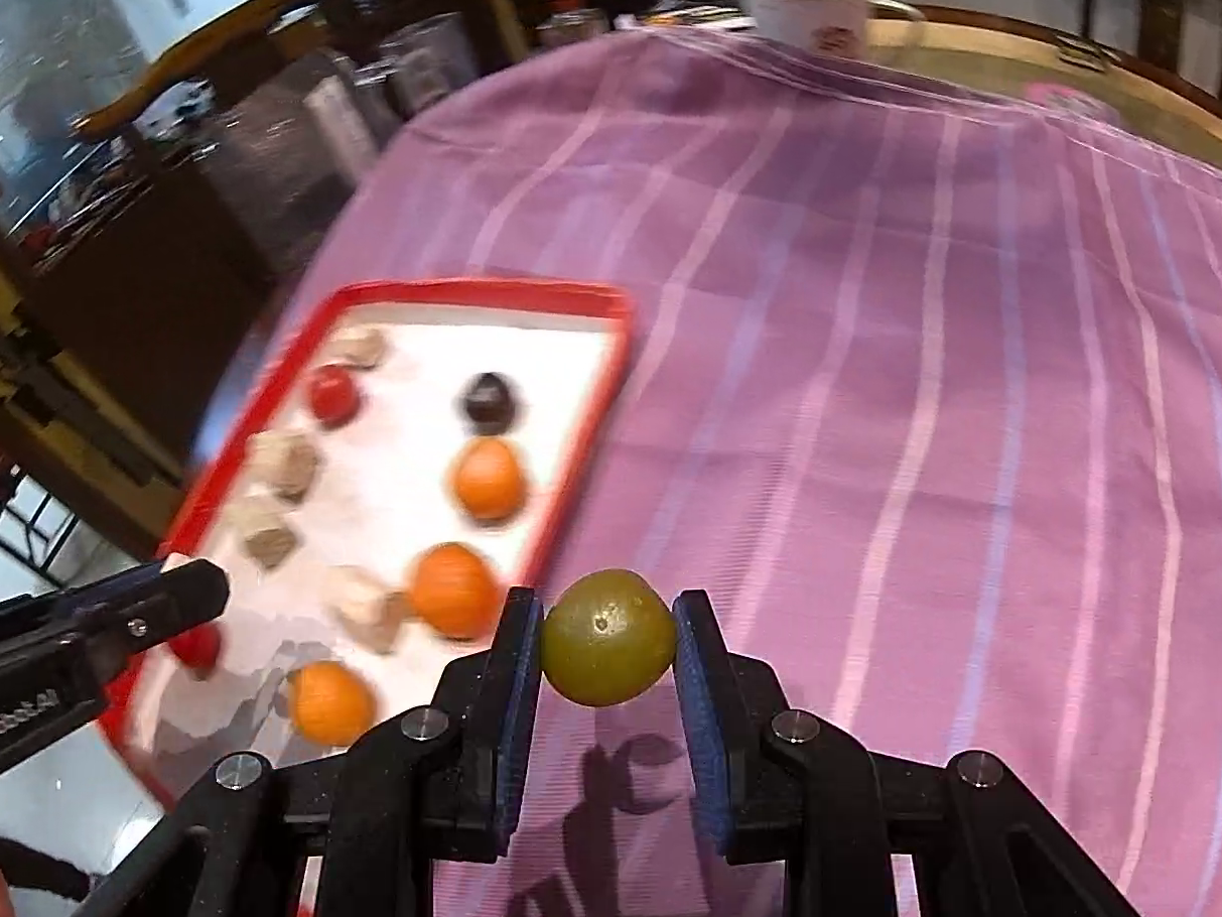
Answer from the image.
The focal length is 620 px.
- In a depth visualization where nearer surfaces are drawn brighter, which would appear darker, the green round fruit at [607, 630] or the beige chunk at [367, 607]?
- The beige chunk
- If the white mug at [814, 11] were shoved sideways into the beige chunk, which side of the white mug would take the hit, right or left, as the camera sees it?
- Left
- To tow the green round fruit at [607, 630] farther from the beige chunk, which way should the robot drag it, left or right?
- Right
- With two side-by-side cameras at this spot, which would have the bigger pixel offset between views: the beige chunk or the green round fruit at [607, 630]?
- The green round fruit
- Which vertical edge of the picture, left or right, is furthest from the tray at [378, 503]?
- Right
- After turning this image 90 degrees to the left, is the cloth at [999, 438] in the bottom or top half?
- Top
